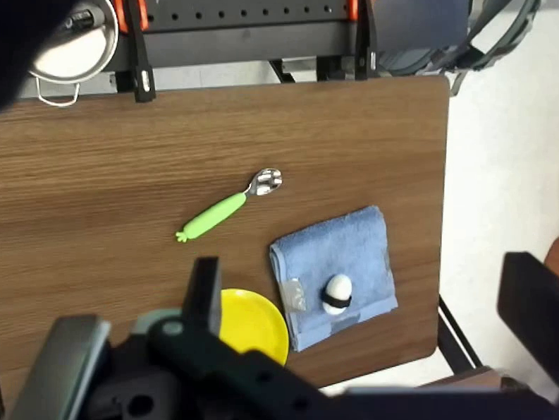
- How far is the green-handled spoon at (228, 207) to pixel (488, 200)?
- 1345 mm
- Work out how far the green-handled spoon at (228, 207) is from the camera's viewpoint.
- 634 mm
- Can you tell how far pixel (544, 94) is from the camera?
- 1722 mm
- Estimate depth: pixel (325, 373).
- 767 mm
